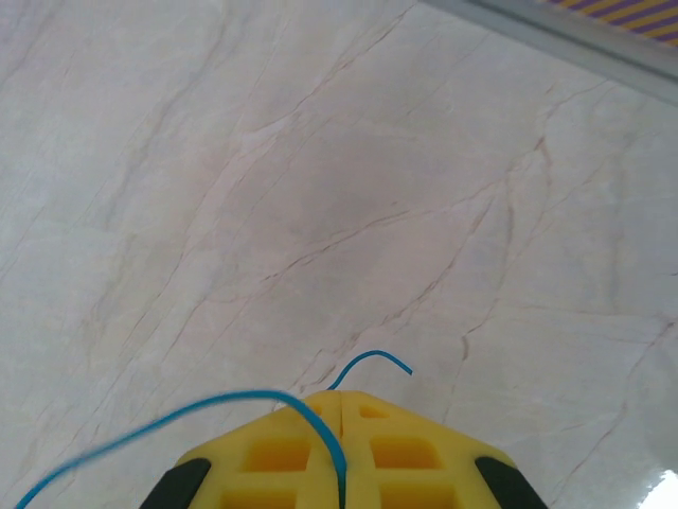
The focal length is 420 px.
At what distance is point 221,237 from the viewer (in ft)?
0.729

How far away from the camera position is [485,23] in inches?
8.20

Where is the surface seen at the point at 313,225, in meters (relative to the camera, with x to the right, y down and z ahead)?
(-0.010, -0.015, 0.208)

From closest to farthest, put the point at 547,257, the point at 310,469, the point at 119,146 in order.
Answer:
the point at 310,469, the point at 547,257, the point at 119,146

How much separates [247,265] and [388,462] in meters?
0.154

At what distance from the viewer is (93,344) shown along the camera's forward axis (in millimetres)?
230

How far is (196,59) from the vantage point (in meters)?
0.262

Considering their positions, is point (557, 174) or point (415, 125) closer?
point (557, 174)

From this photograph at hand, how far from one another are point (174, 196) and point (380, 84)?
0.131m

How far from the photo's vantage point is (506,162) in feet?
0.612

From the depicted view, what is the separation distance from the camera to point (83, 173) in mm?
267

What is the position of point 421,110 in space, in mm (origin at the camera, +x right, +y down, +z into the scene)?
(43, -72, 206)

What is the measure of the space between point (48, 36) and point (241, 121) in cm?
20.4

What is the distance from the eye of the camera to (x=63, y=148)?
27.9 centimetres

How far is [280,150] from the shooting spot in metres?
0.225

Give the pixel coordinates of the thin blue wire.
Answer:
[228,398]

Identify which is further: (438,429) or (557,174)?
(557,174)

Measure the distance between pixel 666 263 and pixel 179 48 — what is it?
0.949 feet
